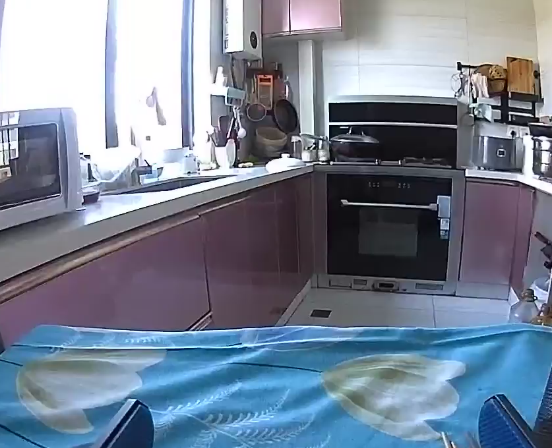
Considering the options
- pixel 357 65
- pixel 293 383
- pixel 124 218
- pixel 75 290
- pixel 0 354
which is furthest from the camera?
pixel 357 65

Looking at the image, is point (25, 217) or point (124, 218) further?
point (124, 218)

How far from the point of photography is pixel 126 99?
5.553 ft

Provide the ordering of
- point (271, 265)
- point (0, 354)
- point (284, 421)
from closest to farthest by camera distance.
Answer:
1. point (284, 421)
2. point (0, 354)
3. point (271, 265)

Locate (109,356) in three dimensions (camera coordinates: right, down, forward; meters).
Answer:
(-0.187, 0.138, 0.405)

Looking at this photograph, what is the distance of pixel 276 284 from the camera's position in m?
1.96

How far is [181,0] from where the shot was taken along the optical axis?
6.487 ft

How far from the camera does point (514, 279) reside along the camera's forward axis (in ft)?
7.07

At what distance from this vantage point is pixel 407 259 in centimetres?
241.6

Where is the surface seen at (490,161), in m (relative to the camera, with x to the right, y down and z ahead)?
(1.278, -0.428, 2.209)

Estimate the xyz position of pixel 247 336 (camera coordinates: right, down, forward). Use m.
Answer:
(-0.032, 0.120, 0.427)

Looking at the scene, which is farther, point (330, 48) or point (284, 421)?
point (330, 48)

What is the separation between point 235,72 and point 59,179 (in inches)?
69.22

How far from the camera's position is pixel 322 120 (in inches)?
105.87

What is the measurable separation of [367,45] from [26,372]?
264.9cm

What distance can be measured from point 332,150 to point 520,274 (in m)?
1.41

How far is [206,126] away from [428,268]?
1567 mm

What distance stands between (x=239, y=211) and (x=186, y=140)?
96.0 cm

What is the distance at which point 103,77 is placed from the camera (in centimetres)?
153.1

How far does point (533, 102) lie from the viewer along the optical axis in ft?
7.25

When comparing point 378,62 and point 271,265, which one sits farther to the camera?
point 378,62

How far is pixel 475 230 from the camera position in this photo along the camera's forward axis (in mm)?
2219

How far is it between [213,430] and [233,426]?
0.67 inches
